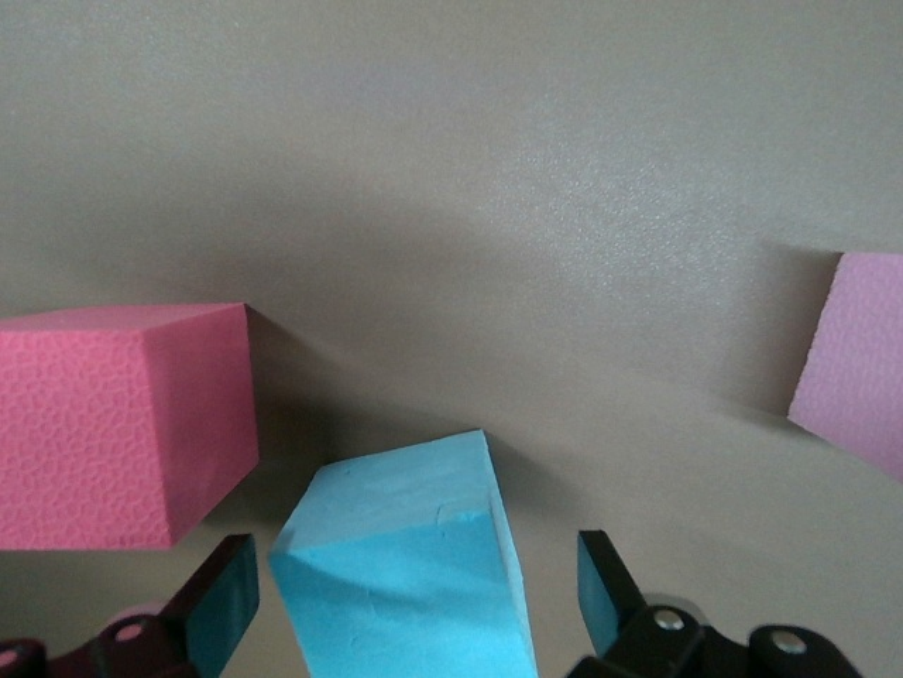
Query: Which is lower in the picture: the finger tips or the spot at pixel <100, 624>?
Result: the spot at pixel <100, 624>
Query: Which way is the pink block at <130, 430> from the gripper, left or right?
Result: left
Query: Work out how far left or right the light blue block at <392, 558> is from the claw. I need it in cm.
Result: left 0.5
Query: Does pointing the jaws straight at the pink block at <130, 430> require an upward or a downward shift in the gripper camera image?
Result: up
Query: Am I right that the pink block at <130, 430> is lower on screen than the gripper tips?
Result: no
